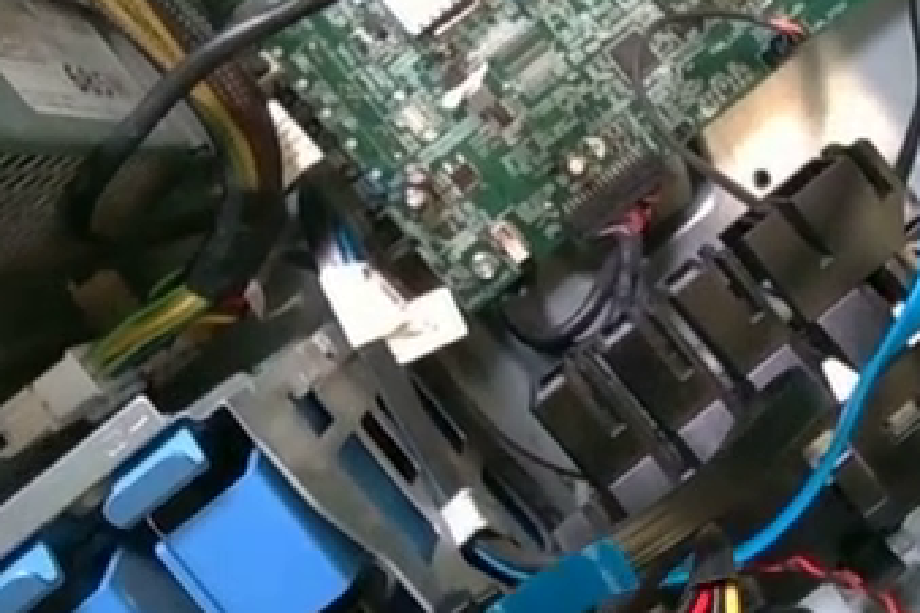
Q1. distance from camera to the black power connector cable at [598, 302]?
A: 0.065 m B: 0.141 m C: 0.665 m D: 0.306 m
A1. D

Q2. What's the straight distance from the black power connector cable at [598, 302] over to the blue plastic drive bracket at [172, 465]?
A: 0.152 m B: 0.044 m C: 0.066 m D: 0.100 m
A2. A

